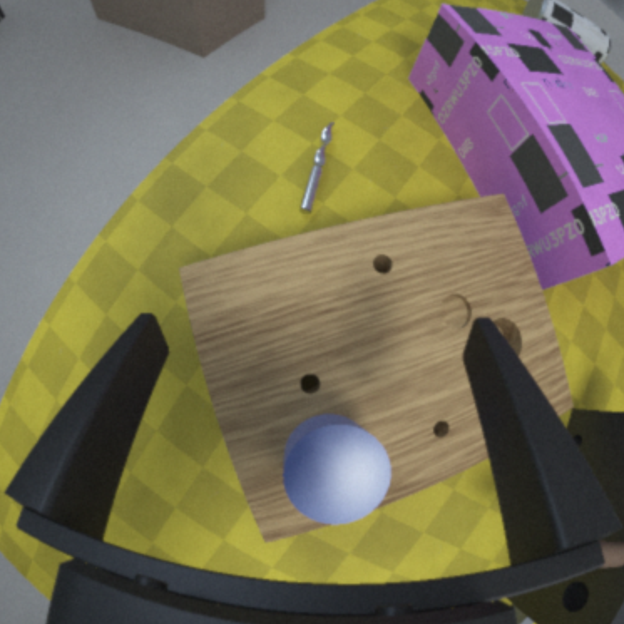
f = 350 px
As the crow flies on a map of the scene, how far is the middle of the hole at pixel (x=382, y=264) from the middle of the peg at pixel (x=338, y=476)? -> ~10 centimeters
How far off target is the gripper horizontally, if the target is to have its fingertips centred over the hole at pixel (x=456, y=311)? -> ~9 centimeters
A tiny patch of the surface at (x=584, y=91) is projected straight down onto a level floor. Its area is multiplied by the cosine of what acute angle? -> ~0°
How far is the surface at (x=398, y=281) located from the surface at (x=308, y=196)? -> ~8 centimeters
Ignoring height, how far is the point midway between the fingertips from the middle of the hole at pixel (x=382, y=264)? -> ~6 centimeters
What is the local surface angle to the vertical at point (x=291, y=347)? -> ~90°
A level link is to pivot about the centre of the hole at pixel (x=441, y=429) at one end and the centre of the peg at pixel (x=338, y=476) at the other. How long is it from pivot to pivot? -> ~6 centimeters
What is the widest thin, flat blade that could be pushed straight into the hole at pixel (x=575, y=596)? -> ~2 centimeters
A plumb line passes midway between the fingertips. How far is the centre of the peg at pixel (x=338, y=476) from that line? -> ~5 centimeters
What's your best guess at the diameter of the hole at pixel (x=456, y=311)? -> ~2 centimeters
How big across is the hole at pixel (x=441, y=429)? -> ~1 centimeter
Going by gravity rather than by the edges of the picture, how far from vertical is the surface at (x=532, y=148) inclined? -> ~0°
